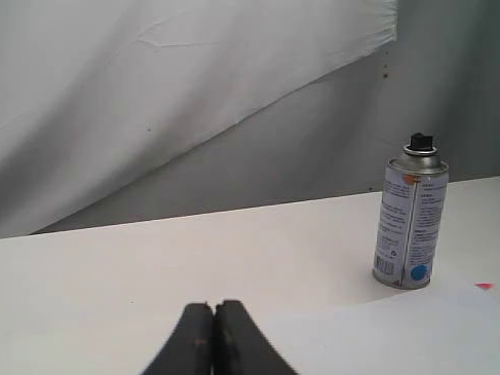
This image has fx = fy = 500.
If you measured the can with a tape, what would you get along its longest side? No need to be exact. Reply in plain English.
Answer:
I'd guess 16 centimeters.
what depth is the can at
No need to be exact. Reply in plain English.
Answer:
I'd estimate 51 centimeters.
